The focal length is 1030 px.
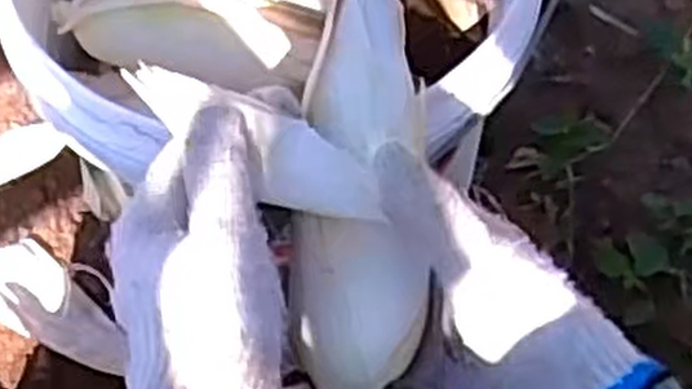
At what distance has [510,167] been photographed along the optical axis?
87.7 cm

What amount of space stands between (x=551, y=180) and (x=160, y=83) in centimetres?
48.8

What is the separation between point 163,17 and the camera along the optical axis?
62.1cm

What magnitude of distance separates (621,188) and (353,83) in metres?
0.443

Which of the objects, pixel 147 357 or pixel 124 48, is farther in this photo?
pixel 124 48

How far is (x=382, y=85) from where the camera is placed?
0.453m

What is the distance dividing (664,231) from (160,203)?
1.711 ft

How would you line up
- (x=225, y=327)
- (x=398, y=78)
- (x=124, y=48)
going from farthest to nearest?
1. (x=124, y=48)
2. (x=398, y=78)
3. (x=225, y=327)

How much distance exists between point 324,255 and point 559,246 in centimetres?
42.8

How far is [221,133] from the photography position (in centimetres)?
39.8

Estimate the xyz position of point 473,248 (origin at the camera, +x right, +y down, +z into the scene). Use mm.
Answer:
(46, 20, 392)

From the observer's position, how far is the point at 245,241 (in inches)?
14.86

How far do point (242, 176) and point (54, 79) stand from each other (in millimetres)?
184

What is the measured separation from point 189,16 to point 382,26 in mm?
189

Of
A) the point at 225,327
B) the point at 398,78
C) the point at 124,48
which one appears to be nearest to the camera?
the point at 225,327

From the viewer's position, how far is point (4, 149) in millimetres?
827

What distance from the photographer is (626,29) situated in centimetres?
89.3

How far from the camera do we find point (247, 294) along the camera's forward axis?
0.371 m

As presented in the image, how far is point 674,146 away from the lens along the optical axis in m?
0.848

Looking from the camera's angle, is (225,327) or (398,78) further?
(398,78)

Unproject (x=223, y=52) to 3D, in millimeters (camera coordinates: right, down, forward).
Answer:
(-75, -87, 625)

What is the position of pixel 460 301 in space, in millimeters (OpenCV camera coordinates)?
(42, 40, 398)
